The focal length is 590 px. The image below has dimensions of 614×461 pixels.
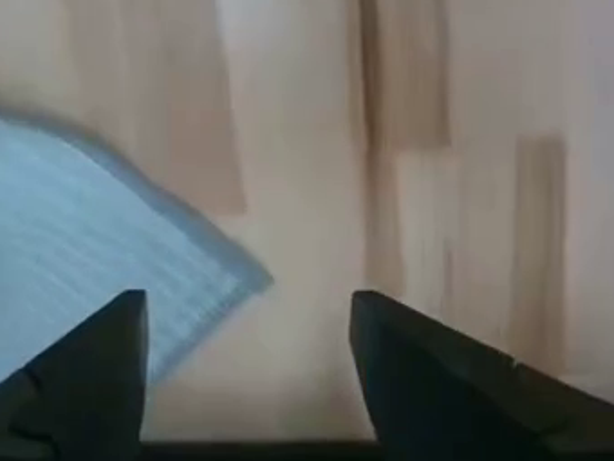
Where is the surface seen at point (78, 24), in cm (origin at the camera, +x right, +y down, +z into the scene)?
(-6.6, -6.0, 16.0)

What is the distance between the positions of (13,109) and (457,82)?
130 millimetres

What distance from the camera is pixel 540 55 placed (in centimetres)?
16.2

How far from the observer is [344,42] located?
0.161 metres

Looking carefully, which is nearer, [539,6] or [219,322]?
[539,6]

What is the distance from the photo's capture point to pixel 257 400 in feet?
0.656

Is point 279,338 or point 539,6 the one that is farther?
point 279,338

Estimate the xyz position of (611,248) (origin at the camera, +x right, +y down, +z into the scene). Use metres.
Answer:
(0.083, 0.005, 0.179)

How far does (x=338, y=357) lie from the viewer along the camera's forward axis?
7.61 inches

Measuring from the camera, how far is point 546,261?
7.11 inches

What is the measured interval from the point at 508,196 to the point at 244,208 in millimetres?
74

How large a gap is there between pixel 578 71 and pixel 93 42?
0.432 feet

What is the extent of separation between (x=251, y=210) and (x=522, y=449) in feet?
0.400

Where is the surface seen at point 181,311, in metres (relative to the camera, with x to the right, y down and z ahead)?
(-0.039, 0.025, 0.179)

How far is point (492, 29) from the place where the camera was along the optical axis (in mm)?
160

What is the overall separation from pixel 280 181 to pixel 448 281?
2.28 inches

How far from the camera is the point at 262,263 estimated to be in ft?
0.601

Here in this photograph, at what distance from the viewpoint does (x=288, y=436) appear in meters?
0.204

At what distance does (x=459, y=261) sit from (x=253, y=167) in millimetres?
66

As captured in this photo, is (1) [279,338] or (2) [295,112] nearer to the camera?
(2) [295,112]

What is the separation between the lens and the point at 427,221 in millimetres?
178
